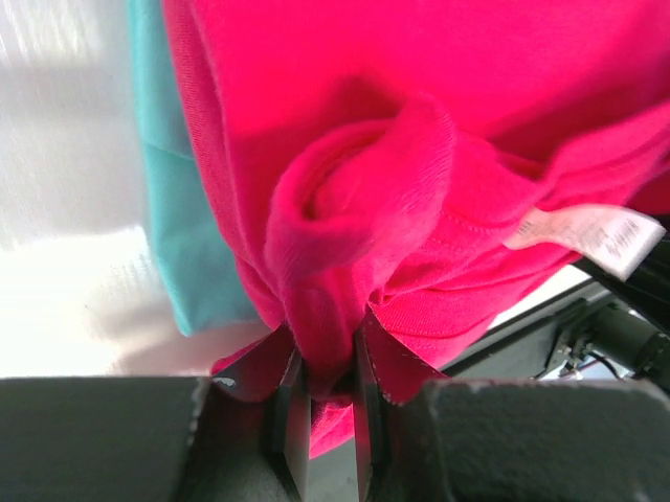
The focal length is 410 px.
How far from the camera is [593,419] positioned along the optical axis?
3.1 cm

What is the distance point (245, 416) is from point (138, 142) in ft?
0.463

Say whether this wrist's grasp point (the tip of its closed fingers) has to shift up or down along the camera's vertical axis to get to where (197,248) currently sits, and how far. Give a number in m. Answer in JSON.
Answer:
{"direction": "up", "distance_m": 0.023}

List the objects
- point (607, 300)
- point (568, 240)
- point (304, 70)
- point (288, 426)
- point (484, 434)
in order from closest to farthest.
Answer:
point (484, 434), point (288, 426), point (304, 70), point (568, 240), point (607, 300)

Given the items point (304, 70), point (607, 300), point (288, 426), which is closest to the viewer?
point (288, 426)

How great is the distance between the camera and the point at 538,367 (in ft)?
1.606

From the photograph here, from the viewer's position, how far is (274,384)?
0.073 metres

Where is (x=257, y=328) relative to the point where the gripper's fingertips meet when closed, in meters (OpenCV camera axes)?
(-0.040, 0.019, 0.073)

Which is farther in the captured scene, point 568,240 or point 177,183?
point 568,240

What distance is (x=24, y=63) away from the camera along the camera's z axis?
0.126 meters

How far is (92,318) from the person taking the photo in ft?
0.576

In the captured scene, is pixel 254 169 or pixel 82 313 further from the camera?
pixel 82 313

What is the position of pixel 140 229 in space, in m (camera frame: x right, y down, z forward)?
(-0.080, -0.014, 0.169)

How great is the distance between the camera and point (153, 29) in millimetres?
124

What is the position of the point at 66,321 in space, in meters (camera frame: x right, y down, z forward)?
(-0.112, 0.025, 0.170)

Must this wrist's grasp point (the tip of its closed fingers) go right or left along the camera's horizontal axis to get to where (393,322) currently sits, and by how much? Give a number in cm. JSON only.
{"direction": "right", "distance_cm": 2.6}

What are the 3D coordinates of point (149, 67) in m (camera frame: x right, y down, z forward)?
(-0.058, -0.062, 0.128)

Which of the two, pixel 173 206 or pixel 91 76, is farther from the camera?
pixel 173 206

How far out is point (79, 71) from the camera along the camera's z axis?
13.4 cm

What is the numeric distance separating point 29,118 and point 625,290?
26.2cm

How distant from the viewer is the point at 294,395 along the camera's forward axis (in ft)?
0.227

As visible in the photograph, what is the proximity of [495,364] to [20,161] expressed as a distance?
0.420 m

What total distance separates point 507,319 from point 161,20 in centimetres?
38.4

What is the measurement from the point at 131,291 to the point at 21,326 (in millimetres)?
42

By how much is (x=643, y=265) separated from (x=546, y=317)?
11.00 inches

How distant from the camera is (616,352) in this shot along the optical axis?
486 mm

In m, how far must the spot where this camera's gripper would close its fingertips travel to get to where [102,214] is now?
0.096
